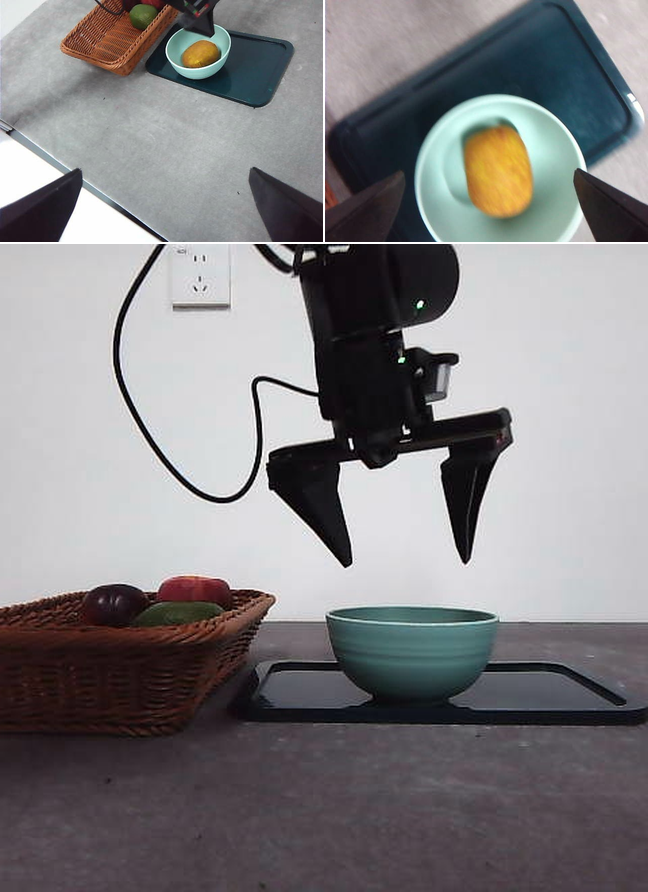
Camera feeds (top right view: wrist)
- estimated width of the brown-orange fruit near (x=498, y=171): 5.4 cm.
- the brown-orange fruit near (x=498, y=171) range from camera: 18.1 cm.
- the mint-green bowl near (x=554, y=139) distance to camera: 18.4 cm.
